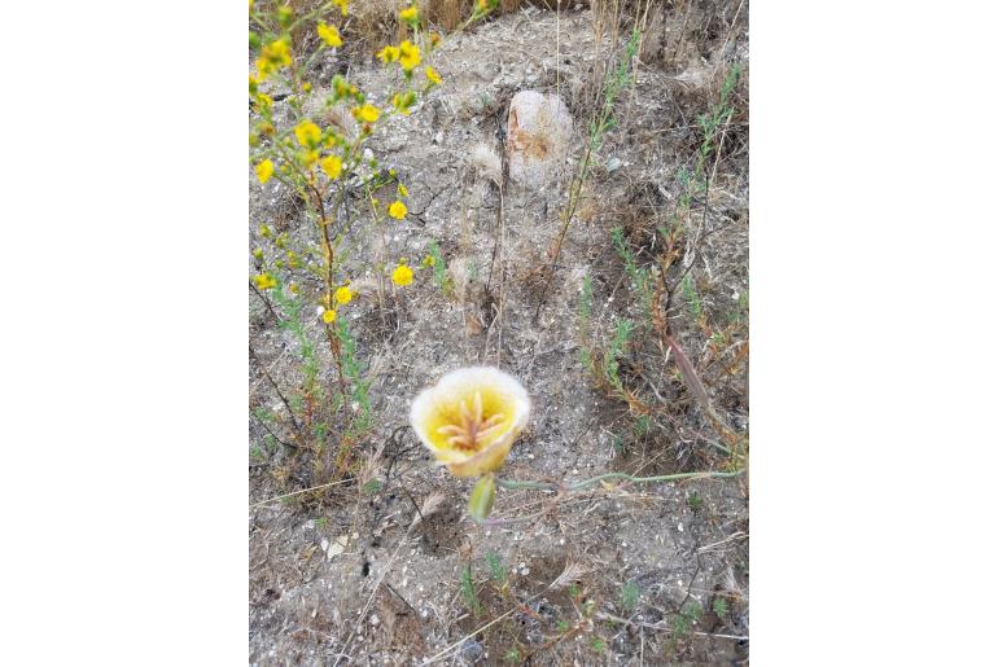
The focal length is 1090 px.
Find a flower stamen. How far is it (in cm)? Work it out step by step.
Location: (472, 426)
Endpoints: (447, 443), (500, 412)
Apparent span = sqrt((500 - 447)**2 + (443 - 412)**2) = 61 px
Real span ~ 2.6 cm
Distance = focal length * real span / apparent span = 1090 * 2.6 / 61 = 46.5 cm
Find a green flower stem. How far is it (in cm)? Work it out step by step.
Location: (612, 475)
Endpoints: (500, 486), (742, 470)
Apparent span = sqrt((742 - 500)**2 + (486 - 470)**2) = 243 px
Real span ~ 10.5 cm
Distance = focal length * real span / apparent span = 1090 * 10.5 / 243 = 47.1 cm
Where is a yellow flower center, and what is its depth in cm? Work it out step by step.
Location: (471, 424)
Endpoints: (433, 439), (503, 408)
Apparent span = sqrt((503 - 433)**2 + (439 - 408)**2) = 77 px
Real span ~ 3.3 cm
Distance = focal length * real span / apparent span = 1090 * 3.3 / 77 = 46.7 cm
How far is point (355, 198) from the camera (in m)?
0.527
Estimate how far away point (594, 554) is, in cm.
48.4
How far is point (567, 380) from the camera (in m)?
0.506
